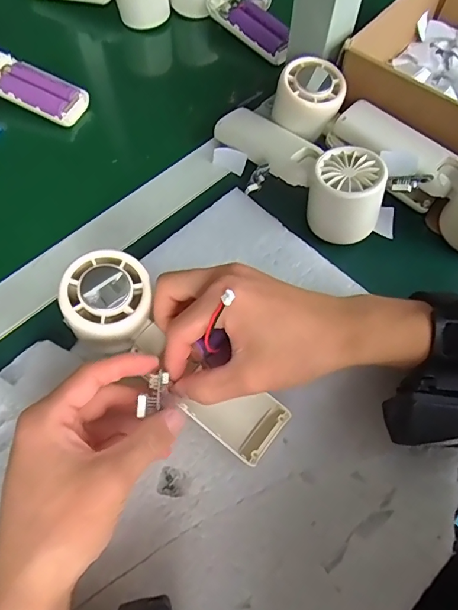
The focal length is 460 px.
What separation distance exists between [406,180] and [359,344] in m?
0.161

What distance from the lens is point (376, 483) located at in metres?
0.287

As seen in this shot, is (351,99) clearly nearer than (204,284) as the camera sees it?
No

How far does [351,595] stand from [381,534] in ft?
0.125

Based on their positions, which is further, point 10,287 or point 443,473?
point 10,287

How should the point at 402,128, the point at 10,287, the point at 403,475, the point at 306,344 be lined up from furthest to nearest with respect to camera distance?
the point at 402,128 > the point at 10,287 > the point at 403,475 > the point at 306,344

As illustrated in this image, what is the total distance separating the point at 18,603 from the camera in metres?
0.198

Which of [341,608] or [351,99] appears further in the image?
[351,99]

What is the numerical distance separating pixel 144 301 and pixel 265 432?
11.3cm

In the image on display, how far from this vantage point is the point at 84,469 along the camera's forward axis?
0.734 feet

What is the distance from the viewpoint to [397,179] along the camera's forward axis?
0.356 metres

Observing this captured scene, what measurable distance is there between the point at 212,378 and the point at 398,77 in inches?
10.92

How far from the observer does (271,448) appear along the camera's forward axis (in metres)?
0.296

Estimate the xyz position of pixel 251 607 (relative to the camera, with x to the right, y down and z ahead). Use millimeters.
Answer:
(13, 169, 257)

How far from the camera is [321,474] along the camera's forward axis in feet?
0.951

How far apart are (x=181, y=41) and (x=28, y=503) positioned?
0.520 metres

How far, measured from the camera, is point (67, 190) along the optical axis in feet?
3.040

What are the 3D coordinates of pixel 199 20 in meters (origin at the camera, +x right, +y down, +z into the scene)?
(-0.032, -0.314, 0.506)

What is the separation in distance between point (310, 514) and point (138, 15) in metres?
0.507

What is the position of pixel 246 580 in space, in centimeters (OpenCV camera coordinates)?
(1.0, 15.8, 26.3)

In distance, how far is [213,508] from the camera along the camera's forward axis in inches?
11.03

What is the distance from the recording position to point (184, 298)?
280 millimetres

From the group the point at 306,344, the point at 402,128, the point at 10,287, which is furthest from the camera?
the point at 402,128
